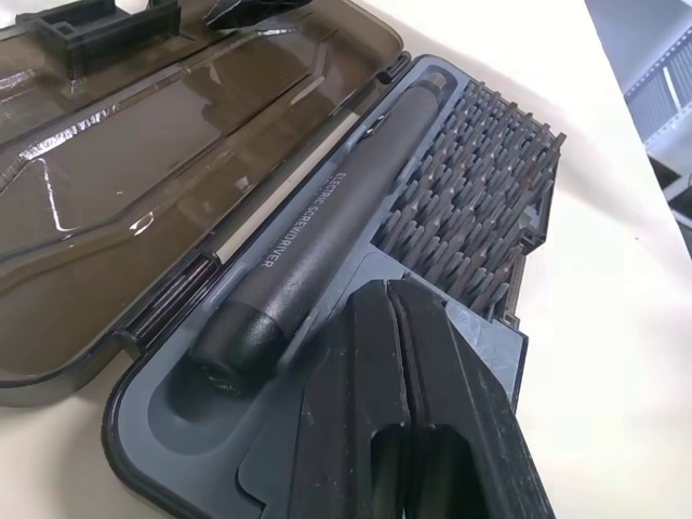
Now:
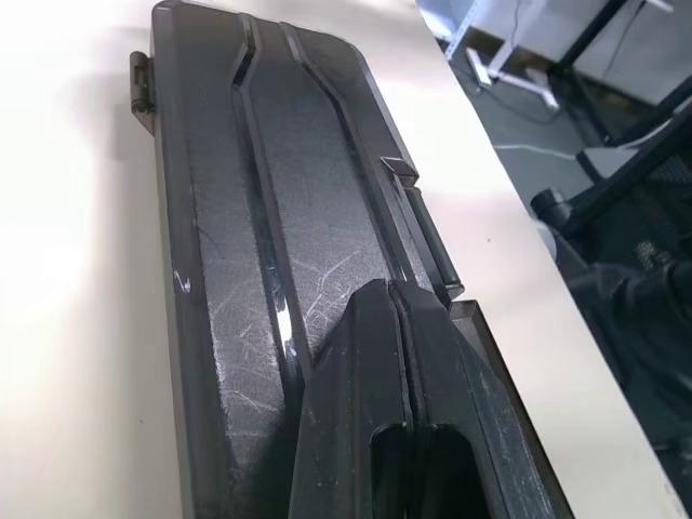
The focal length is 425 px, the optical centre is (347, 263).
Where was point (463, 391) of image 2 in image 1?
on the gripper
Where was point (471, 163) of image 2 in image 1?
[659, 304]
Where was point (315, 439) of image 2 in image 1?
on the gripper
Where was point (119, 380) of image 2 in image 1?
hidden
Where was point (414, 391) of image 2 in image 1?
on the gripper
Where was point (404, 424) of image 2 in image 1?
on the gripper
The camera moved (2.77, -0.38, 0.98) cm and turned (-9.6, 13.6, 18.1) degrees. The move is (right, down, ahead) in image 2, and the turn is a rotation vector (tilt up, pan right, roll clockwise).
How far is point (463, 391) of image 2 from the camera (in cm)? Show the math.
In image 1: it moves with the camera, so can't triangulate
Depth by eye: about 6.1 cm
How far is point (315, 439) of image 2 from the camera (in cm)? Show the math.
In image 1: it moves with the camera, so can't triangulate
Depth by eye: about 5.7 cm
